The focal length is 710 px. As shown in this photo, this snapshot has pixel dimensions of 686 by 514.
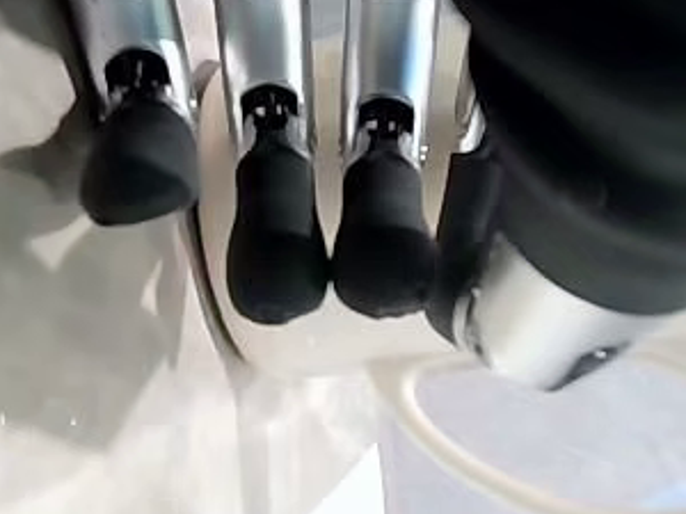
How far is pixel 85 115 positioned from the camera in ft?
0.443

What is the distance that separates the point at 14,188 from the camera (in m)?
0.113

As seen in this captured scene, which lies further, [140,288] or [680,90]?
[140,288]

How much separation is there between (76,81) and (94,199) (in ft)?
0.128

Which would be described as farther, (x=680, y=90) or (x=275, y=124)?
(x=275, y=124)

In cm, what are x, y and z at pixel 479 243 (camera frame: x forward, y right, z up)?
(11.9, 2.3, 0.2)

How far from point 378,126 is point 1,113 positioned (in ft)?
0.218

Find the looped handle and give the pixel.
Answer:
[623, 455]

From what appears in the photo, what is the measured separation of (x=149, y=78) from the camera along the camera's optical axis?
0.121 metres

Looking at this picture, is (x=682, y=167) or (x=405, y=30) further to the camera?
(x=405, y=30)

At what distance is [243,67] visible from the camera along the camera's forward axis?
0.141 m

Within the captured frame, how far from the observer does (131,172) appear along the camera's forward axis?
106 mm

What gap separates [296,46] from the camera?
0.140m

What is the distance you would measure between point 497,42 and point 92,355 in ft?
0.317

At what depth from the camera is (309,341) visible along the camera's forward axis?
0.615 feet

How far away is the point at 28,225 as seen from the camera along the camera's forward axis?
11.6 cm

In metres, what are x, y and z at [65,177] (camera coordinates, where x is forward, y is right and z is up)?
(0.126, -0.049, 0.014)

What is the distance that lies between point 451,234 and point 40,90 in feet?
0.249
